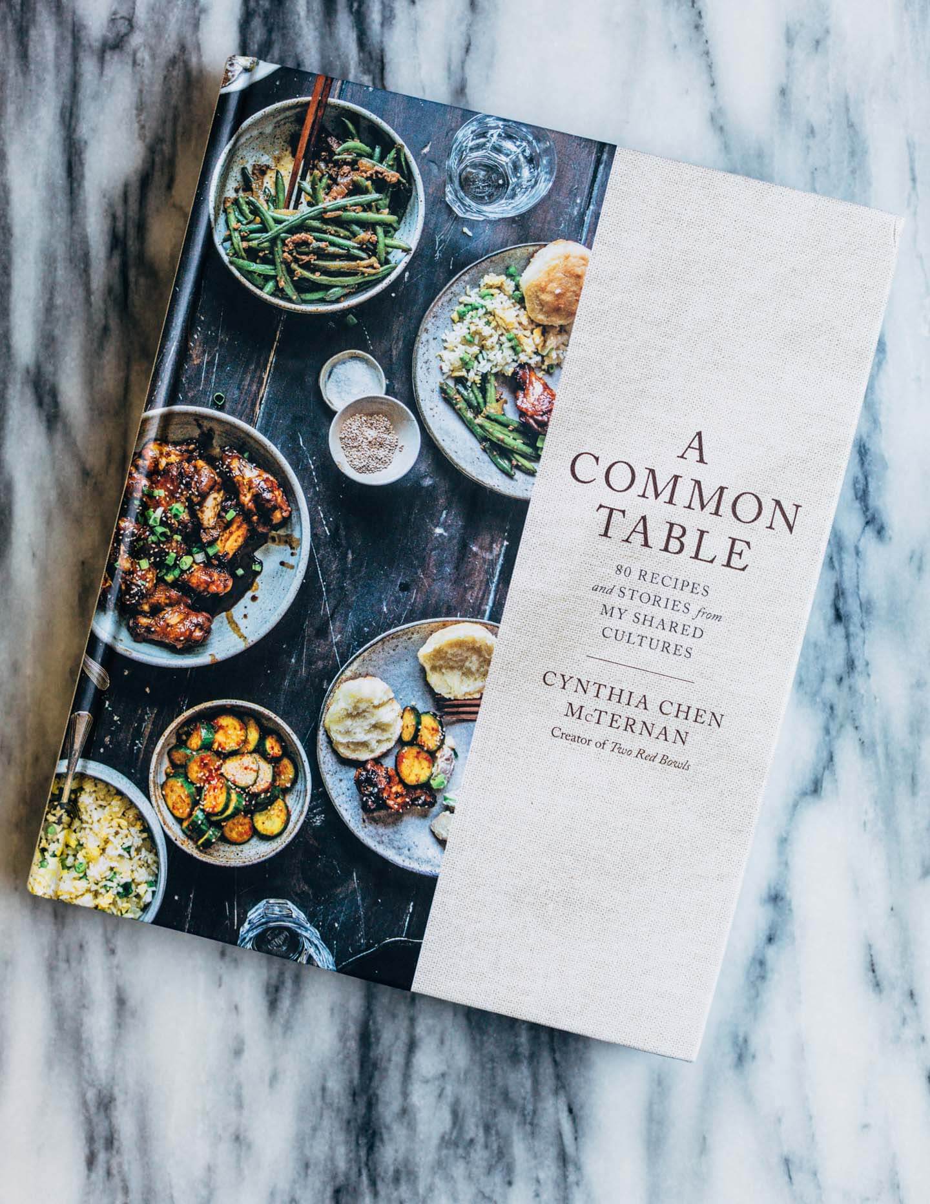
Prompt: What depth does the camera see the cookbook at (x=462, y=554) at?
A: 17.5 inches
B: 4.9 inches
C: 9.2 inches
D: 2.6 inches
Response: A

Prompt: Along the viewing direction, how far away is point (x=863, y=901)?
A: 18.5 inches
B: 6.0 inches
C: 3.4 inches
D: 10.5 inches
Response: A

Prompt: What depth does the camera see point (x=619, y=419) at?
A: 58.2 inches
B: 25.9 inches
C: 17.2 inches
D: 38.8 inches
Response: C

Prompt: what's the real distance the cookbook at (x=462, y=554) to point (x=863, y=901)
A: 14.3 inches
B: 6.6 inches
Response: B

